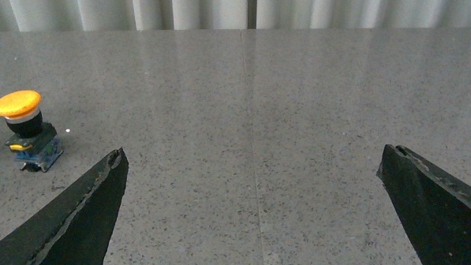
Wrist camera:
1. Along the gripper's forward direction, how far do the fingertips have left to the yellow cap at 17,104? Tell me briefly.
Something like 157 millimeters.
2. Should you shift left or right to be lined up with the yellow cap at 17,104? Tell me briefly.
Going by the photo, left.
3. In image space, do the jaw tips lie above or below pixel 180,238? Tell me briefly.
The jaw tips appear above pixel 180,238 in the camera image.
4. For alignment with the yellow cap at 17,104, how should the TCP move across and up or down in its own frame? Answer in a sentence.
You'd move 189 millimeters left and 84 millimeters down.
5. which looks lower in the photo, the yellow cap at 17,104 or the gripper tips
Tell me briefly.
In the photo, the gripper tips appear lower than the yellow cap at 17,104.
